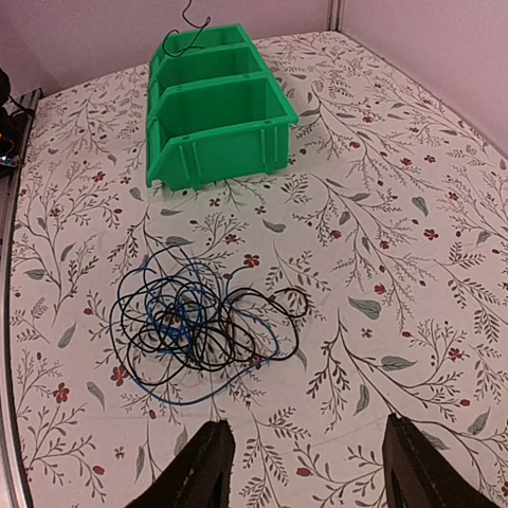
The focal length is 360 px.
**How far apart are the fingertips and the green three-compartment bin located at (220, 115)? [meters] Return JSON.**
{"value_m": 0.443}

